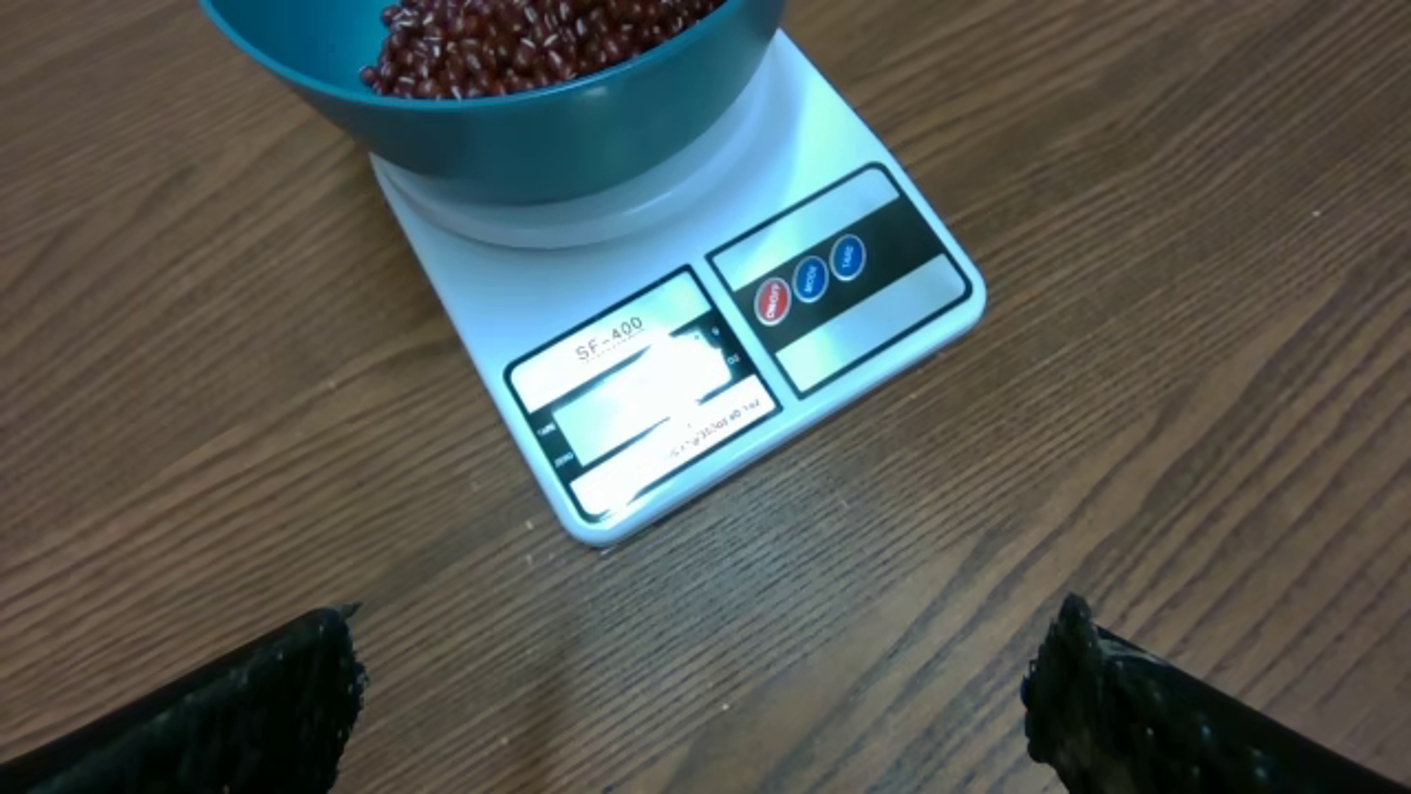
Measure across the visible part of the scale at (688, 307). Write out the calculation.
True size ≈ 15.0 cm
Edge pixels: (475, 361), (873, 137)
Apparent size = √((873 - 475)² + (361 - 137)²) = 457 px
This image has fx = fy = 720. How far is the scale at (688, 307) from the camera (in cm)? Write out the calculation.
Distance from the camera = focal length · true size / apparent size = 720 · 15.0 / 457 = 23.6 cm
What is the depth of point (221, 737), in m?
0.070
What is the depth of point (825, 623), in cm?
20.9
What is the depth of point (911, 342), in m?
0.224
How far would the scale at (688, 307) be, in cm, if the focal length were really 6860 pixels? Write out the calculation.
Distance from the camera = focal length · true size / apparent size = 6860 · 15.0 / 457 = 225.2 cm
